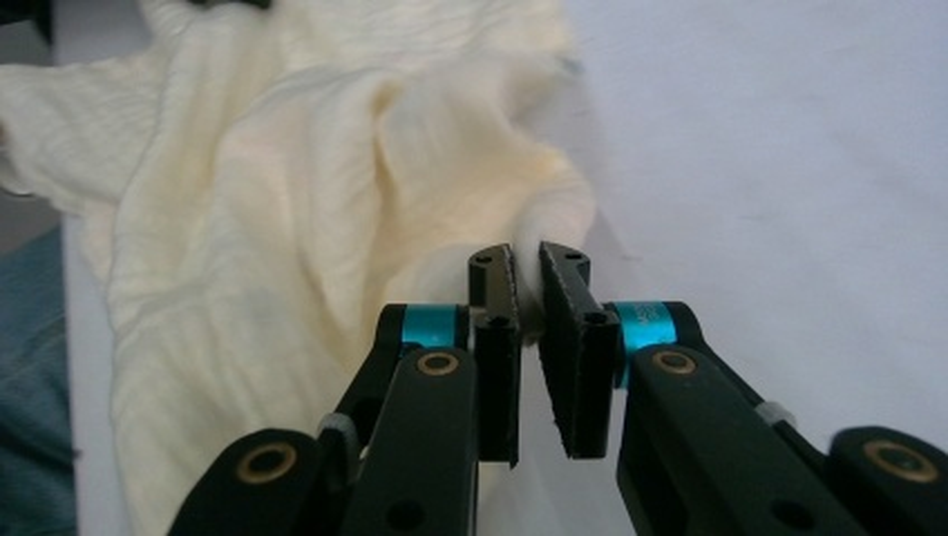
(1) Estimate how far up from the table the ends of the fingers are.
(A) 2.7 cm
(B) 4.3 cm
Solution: A
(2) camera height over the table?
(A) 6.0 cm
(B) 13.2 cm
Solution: B
